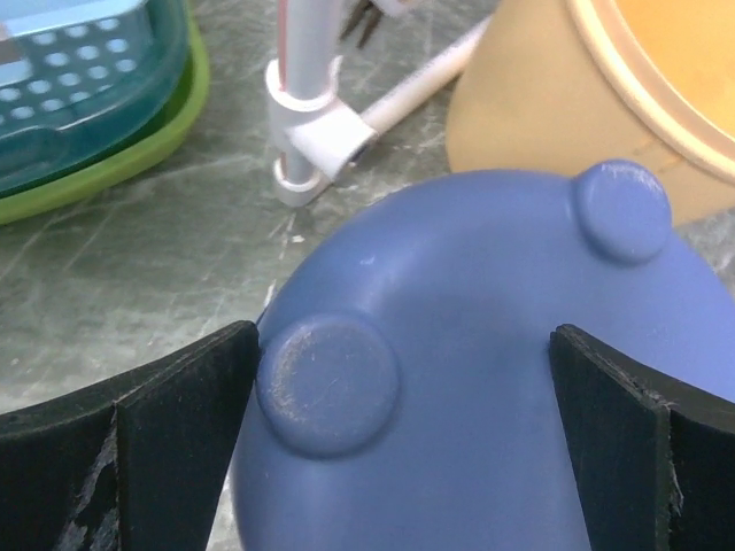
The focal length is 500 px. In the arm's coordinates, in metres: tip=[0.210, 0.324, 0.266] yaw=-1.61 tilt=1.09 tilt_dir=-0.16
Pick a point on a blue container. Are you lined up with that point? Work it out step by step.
Blue container: pixel (402, 448)
Spot straight below the gripper: (404, 335)
Error right in the image: about -0.003 m
Error up in the image: about -0.031 m
Image right, in the arm's axes = (cos(yaw), sin(yaw)) = (cos(-1.61), sin(-1.61)) = (-0.039, -0.999)
Image up, in the arm's axes = (-sin(yaw), cos(yaw)) = (0.999, -0.039)
Move = error right * image right + error up * image up = -0.003 * (-0.039, -0.999) + (-0.031) * (0.999, -0.039) = (-0.031, 0.004) m
Goal = tip + move = (0.210, 0.324) + (-0.031, 0.004) = (0.179, 0.328) m
Length of the move = sqrt((-0.031)^2 + 0.004^2) = 0.031 m
Lined up (within 0.02 m)? 0.031 >= 0.02, so no
